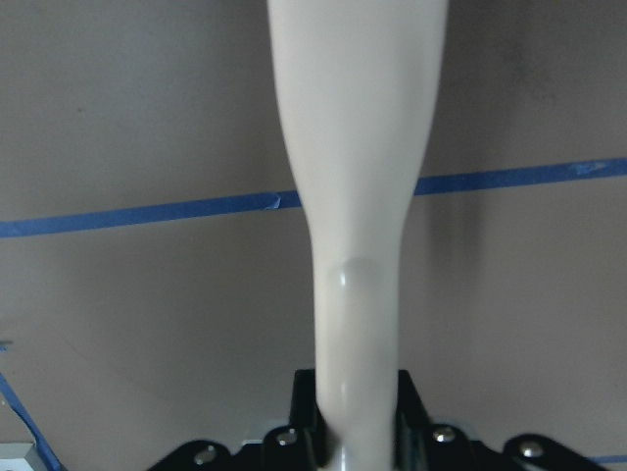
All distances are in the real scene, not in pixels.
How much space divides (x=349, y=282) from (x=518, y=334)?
0.644 ft

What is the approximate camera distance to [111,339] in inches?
11.63

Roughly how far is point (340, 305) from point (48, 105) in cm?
18.0

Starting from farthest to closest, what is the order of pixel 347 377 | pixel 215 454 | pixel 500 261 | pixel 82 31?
pixel 500 261 → pixel 82 31 → pixel 347 377 → pixel 215 454

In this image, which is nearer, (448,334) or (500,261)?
(500,261)

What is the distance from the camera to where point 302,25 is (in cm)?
10.9

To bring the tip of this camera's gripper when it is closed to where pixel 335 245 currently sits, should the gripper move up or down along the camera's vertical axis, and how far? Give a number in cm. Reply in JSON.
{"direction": "up", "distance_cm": 5.5}

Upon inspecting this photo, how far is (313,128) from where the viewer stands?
12.1 cm

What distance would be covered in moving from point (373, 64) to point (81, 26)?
153 mm

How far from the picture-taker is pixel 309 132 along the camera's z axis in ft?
0.40

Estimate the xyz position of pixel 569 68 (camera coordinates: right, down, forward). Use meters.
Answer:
(0.113, -0.075, 0.201)

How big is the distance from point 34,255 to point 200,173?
11.7cm

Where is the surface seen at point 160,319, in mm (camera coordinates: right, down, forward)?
(-98, 52, 286)

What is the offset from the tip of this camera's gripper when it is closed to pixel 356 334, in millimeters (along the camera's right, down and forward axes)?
(-1, -29, -27)

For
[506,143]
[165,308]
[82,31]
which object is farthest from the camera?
[165,308]

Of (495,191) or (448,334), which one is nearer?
(495,191)

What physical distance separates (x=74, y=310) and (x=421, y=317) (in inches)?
8.48

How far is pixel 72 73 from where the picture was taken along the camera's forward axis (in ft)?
0.69

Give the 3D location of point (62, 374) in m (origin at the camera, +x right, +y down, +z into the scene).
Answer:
(-0.176, 0.095, 0.315)

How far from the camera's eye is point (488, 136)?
8.61 inches

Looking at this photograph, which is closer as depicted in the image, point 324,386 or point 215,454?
point 215,454

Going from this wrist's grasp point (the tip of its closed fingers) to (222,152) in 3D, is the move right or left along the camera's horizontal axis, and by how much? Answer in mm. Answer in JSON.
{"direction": "left", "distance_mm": 59}

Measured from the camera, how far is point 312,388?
0.468ft

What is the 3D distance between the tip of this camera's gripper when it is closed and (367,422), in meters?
0.03

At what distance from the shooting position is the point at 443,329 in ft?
0.93

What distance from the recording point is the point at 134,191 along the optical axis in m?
0.24
